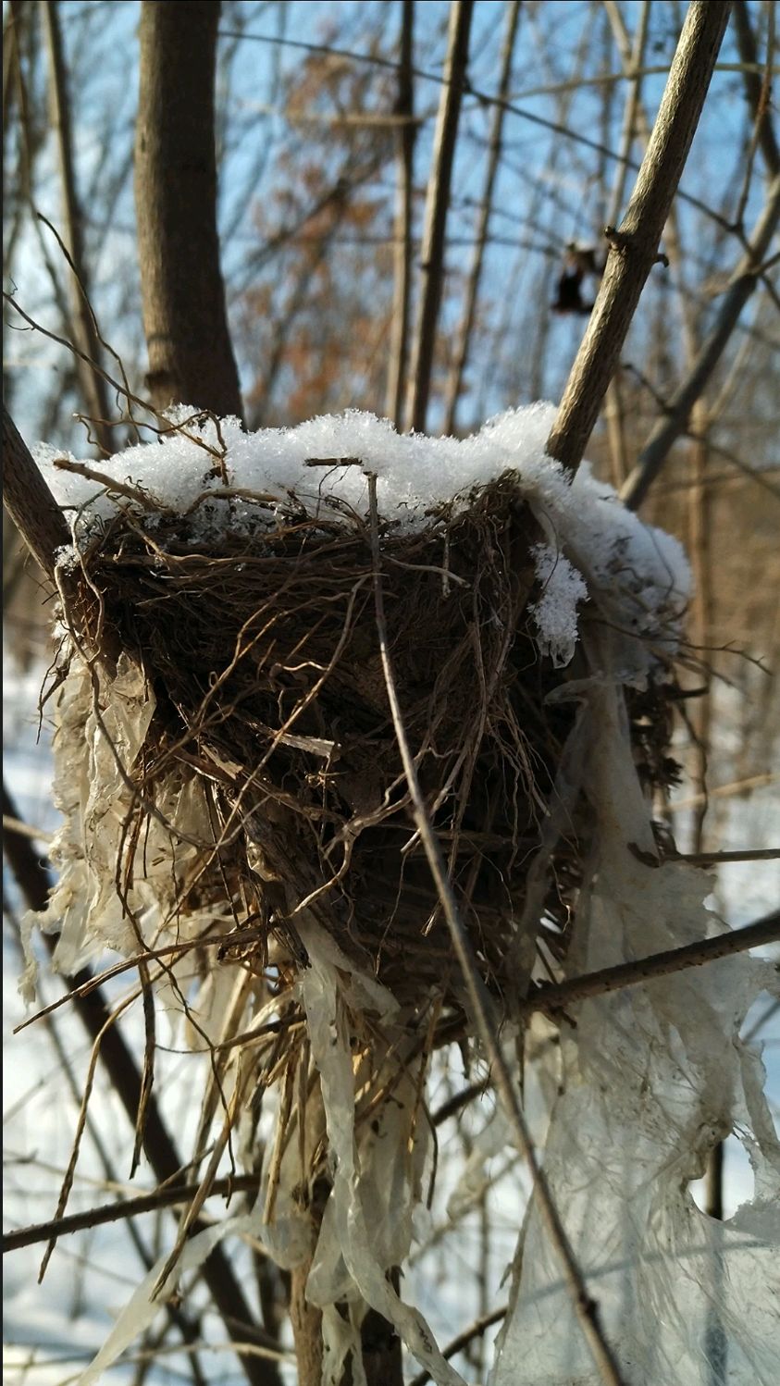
the bird nest @ (333, 731) est. width = 10.8 centimetres
true distance the bird nest @ (333, 731) to the twig @ (108, 483) = 6.1 centimetres
